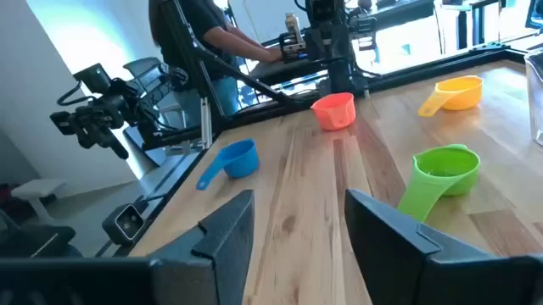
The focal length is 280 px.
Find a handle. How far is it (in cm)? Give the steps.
Location: (217, 164)
Edge pixels: (197, 189), (221, 160)
Apparent span = √((221 - 197)² + (189 - 160)²) = 38 px
Actual span ≈ 6.7 cm
Depth = focal length · actual span / apparent span = 280 · 6.7 / 38 = 49.4 cm
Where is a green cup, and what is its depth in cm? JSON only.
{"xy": [445, 165], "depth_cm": 34.0}
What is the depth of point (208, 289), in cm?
5.4
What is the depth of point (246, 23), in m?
2.824
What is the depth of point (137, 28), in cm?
302.1
